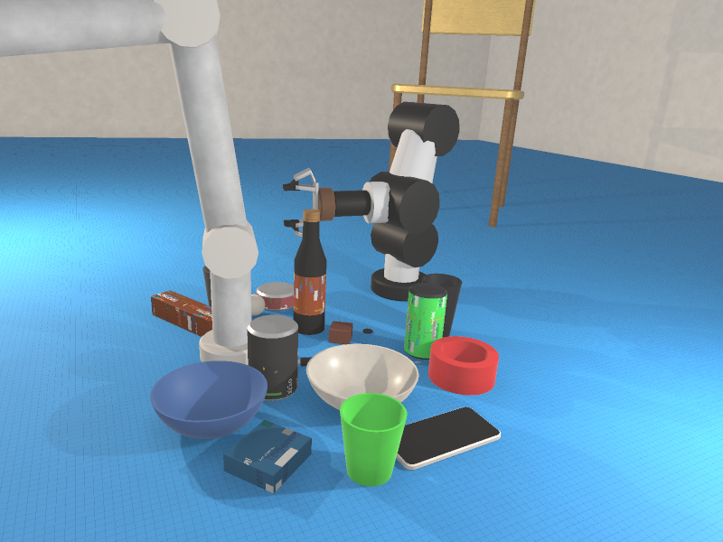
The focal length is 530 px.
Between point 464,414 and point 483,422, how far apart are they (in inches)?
1.20

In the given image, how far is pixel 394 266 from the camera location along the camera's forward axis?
1.19 metres

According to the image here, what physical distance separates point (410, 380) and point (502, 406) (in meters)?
0.15

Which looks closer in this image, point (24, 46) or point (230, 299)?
point (24, 46)

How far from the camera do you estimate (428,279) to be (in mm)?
1025

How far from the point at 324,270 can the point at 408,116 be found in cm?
37.9

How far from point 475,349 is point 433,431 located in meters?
0.21

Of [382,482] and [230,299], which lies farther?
[230,299]

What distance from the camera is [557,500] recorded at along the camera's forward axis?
0.62m

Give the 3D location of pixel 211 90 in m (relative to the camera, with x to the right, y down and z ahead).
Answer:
(-0.207, -0.249, 0.734)

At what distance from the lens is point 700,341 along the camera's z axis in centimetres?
106.5

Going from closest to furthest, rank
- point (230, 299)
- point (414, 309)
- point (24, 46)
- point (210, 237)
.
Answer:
point (24, 46)
point (210, 237)
point (230, 299)
point (414, 309)

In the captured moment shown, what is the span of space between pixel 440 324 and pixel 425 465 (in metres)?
0.30

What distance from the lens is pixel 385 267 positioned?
1.21 metres

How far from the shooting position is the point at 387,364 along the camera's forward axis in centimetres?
84.8

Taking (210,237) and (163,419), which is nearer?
(163,419)

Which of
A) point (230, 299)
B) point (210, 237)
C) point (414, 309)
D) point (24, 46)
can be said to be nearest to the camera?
point (24, 46)

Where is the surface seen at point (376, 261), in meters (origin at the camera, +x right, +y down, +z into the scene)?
(0.040, -0.026, 1.438)

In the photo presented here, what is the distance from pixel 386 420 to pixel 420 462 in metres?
0.07

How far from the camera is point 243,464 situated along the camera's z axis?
61.9 centimetres

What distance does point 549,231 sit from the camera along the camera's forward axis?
1.86 m

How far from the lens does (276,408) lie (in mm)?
768

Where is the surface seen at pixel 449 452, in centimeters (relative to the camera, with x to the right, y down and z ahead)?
(11.3, 23.3, 68.4)
